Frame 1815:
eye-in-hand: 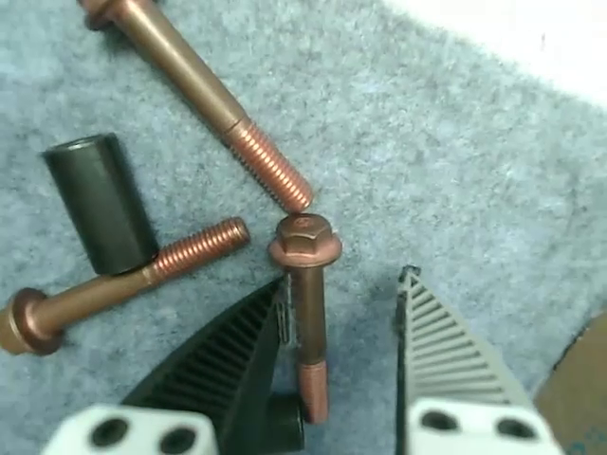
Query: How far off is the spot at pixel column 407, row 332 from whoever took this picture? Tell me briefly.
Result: I'd estimate 9.7 cm.
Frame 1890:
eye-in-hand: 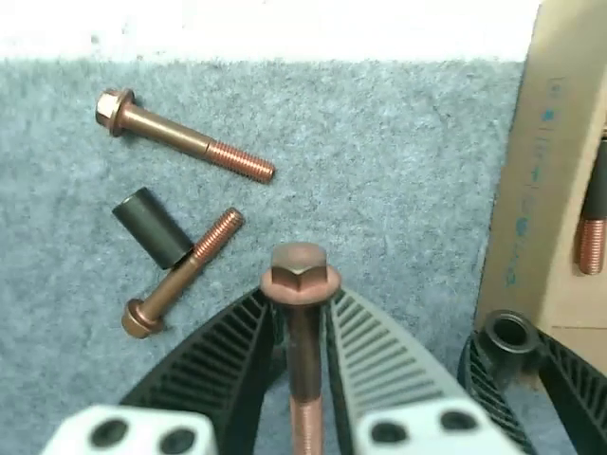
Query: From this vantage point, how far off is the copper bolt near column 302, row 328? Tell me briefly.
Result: I'd say 11.3 cm.
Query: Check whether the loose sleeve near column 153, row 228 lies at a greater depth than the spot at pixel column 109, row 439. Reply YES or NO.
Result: YES
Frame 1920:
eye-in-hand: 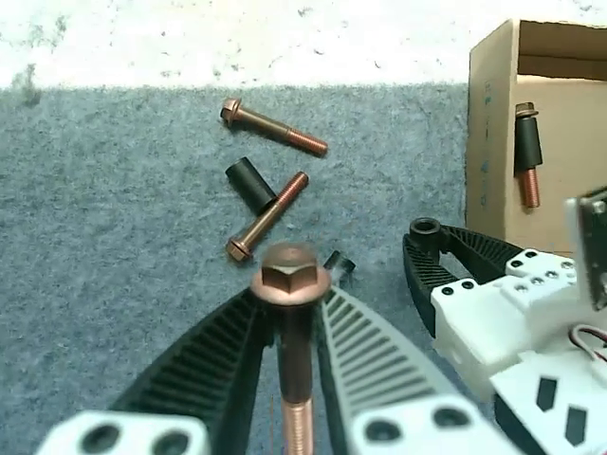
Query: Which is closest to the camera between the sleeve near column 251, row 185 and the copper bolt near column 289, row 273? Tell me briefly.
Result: The copper bolt.
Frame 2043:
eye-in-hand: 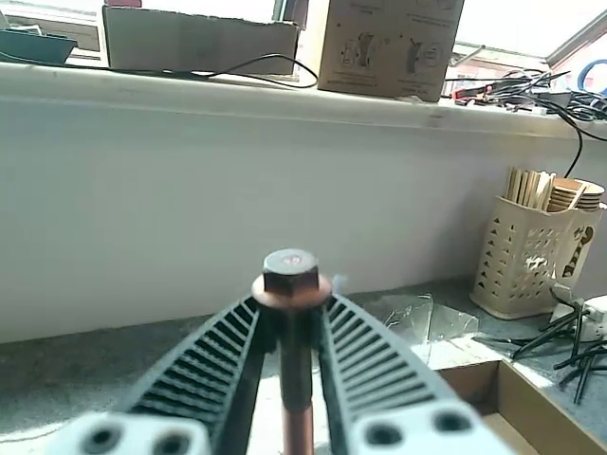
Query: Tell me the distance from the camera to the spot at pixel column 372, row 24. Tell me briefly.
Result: It's about 49.4 cm away.
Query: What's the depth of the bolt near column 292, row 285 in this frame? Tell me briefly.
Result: 11.4 cm from the camera.
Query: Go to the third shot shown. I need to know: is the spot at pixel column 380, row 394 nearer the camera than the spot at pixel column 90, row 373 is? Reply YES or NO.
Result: YES
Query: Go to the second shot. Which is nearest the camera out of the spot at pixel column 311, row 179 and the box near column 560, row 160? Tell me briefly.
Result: Should be the box near column 560, row 160.
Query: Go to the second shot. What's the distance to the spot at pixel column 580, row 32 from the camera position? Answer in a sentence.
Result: The spot at pixel column 580, row 32 sits about 15.0 cm away.
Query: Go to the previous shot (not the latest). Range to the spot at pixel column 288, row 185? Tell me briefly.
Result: Somewhere near 29.1 cm.
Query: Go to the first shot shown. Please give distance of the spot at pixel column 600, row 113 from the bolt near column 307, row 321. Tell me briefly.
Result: The distance is about 10.4 cm.
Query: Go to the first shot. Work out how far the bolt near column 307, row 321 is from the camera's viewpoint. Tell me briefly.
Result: Estimated at 12.1 cm.
